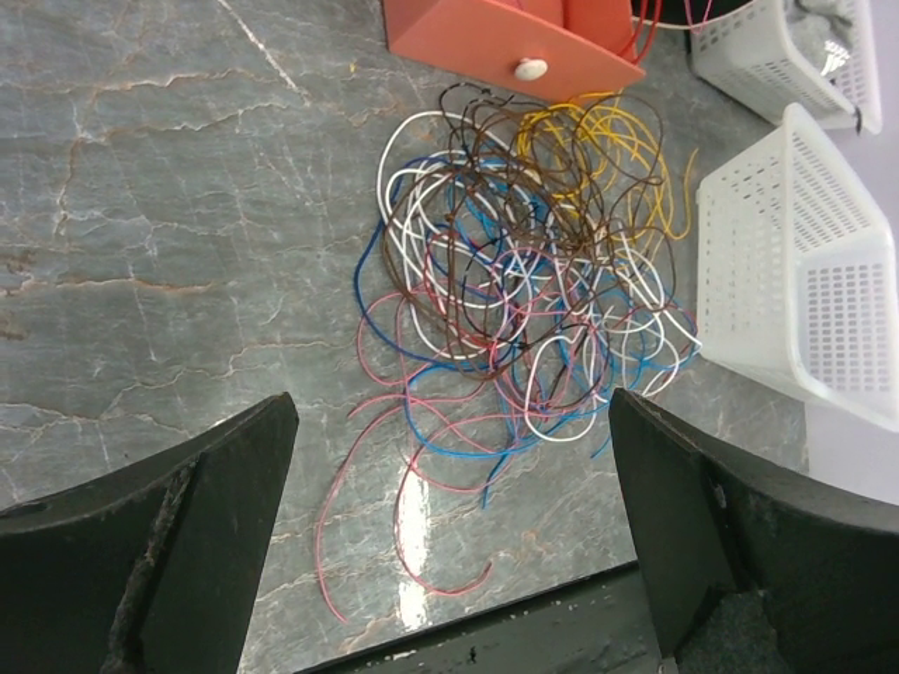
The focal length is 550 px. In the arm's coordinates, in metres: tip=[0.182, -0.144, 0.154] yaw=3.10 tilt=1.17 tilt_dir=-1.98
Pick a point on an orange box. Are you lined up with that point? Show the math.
Orange box: at (472, 38)
Where the gripper would land if it went straight down: (255, 415)
Gap right in the picture ≈ 0.102 m
Gap up in the picture ≈ 0.223 m
Picture right, in the arm's axes = (cos(yaw), sin(yaw)) = (cos(3.10), sin(3.10)) = (-0.999, 0.042)
Picture up, in the arm's axes = (-sin(yaw), cos(yaw)) = (-0.042, -0.999)
Move = gap right · picture right + gap up · picture up = 0.102 · (-0.999, 0.042) + 0.223 · (-0.042, -0.999) = (-0.111, -0.218) m
Goal = tip + move = (0.182, -0.144) + (-0.111, -0.218) = (0.071, -0.362) m
Length of the move = √((-0.111)² + (-0.218)²) = 0.245 m
Lined up (within 0.02 m)? 0.245 ≥ 0.02, so no
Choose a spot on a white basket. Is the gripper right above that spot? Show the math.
White basket: at (781, 309)
Where the gripper would land if it went straight down: (255, 415)
Gap right in the picture ≈ 0.385 m
Gap up in the picture ≈ 0.086 m
Picture right, in the arm's axes = (cos(yaw), sin(yaw)) = (cos(3.10), sin(3.10)) = (-0.999, 0.042)
Picture up, in the arm's axes = (-sin(yaw), cos(yaw)) = (-0.042, -0.999)
Move = gap right · picture right + gap up · picture up = 0.385 · (-0.999, 0.042) + 0.086 · (-0.042, -0.999) = (-0.388, -0.070) m
Goal = tip + move = (0.182, -0.144) + (-0.388, -0.070) = (-0.206, -0.214) m
Length of the move = √((-0.388)² + (-0.070)²) = 0.394 m
Lined up (within 0.02 m)? 0.394 ≥ 0.02, so no
